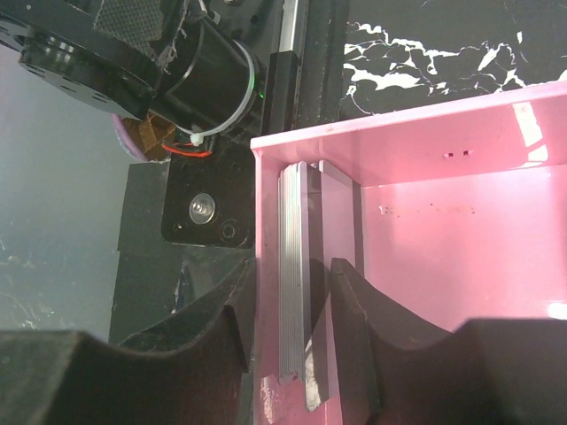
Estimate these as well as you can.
How far left or right should I steer the arm to line up with the pink tray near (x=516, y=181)?
Answer:
right by 0.108 m
Determine the axial distance between the fingertips and the pink tray.
Answer:
0.041 m
